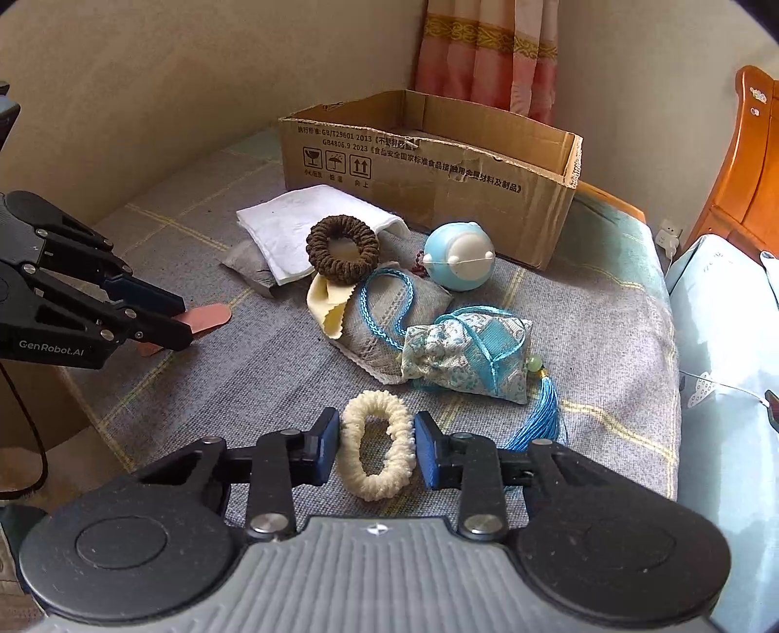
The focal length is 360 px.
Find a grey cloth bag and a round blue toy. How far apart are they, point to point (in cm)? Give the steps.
Grey cloth bag: at (244, 258), depth ~ 23.3 cm
Round blue toy: at (458, 260), depth ~ 21.2 cm
Gap across the image ~ 13.9 cm
Depth gap = 23.3 - 21.2 = 2.1 cm
Total distance = sqrt(gap across the image**2 + depth gap**2) = sqrt(13.9**2 + 2.1**2) = 14.1 cm
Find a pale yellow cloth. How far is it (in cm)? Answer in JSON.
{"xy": [325, 297], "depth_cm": 20.4}
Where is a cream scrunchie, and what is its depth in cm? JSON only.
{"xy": [385, 405], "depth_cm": 14.4}
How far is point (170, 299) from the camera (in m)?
0.204
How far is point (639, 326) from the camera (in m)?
0.221
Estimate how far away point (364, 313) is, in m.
0.194
